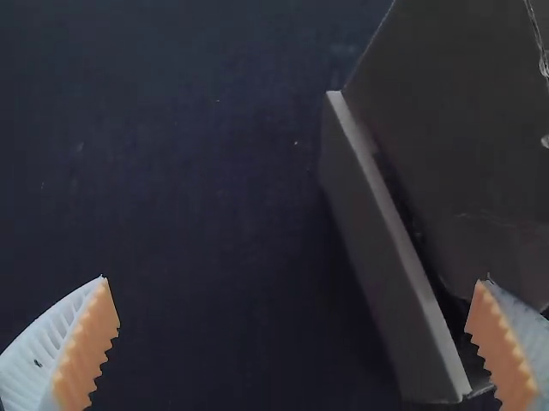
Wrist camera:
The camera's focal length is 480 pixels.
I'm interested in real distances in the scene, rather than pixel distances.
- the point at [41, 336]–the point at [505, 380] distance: 4.5 inches.
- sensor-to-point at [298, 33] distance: 12.1 inches.
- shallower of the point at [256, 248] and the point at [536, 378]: The point at [536, 378].
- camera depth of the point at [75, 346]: 3.9 inches.
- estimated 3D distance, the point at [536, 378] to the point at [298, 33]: 11.0 inches.
